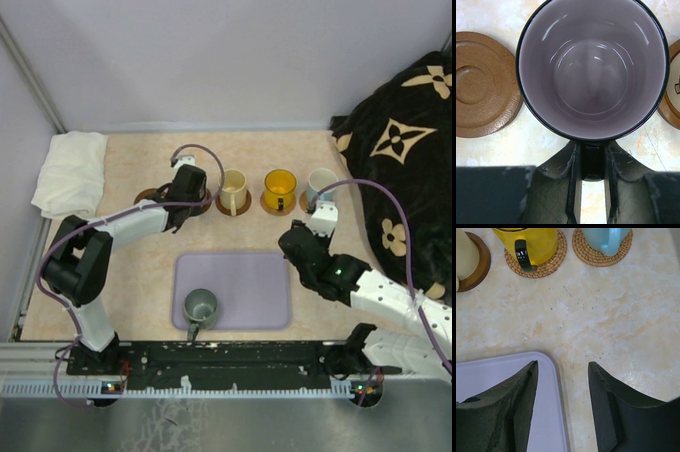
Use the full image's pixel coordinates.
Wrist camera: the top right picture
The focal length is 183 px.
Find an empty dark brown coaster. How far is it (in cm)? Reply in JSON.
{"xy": [474, 84], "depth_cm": 19.1}
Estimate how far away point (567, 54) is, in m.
0.142
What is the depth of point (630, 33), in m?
0.120
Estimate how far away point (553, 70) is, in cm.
13.7
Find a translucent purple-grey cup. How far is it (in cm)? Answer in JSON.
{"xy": [592, 70], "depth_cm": 14.8}
